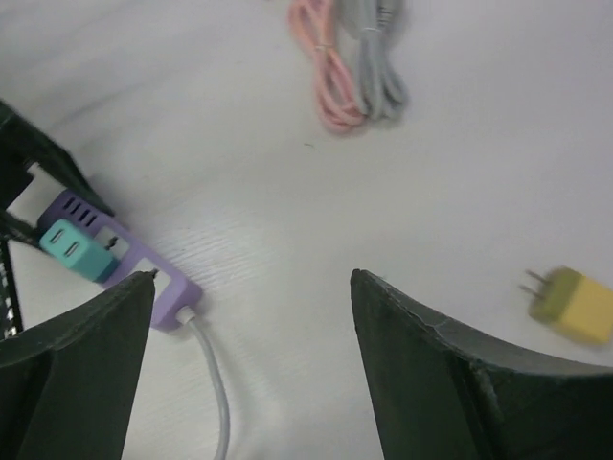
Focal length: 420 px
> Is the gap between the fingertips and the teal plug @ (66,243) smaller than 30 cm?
Yes
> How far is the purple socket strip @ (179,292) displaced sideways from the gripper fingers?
Left: 5.6 cm
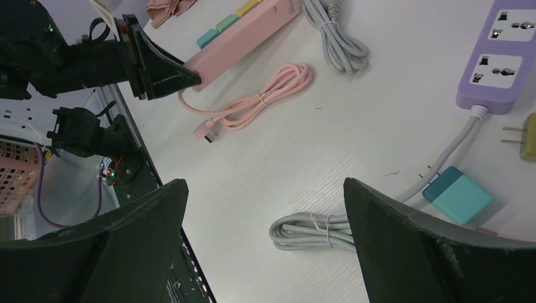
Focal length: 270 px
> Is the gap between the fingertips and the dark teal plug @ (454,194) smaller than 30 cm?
Yes
